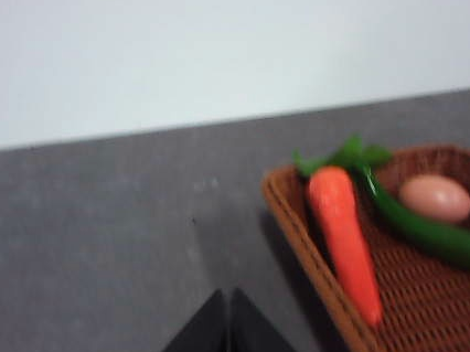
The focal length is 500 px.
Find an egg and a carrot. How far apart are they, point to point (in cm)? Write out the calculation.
Egg: pixel (437, 198), depth ≈ 42.2 cm
Carrot: pixel (329, 190), depth ≈ 40.7 cm
Offset in the image plane ≈ 9.4 cm
Depth offset = 42.2 - 40.7 = 1.5 cm
Total distance = sqrt(offset in the image plane^2 + depth offset^2) = sqrt(9.4^2 + 1.5^2) = 9.5 cm
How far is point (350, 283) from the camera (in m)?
0.342
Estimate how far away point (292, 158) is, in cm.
63.1
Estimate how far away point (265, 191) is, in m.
0.418
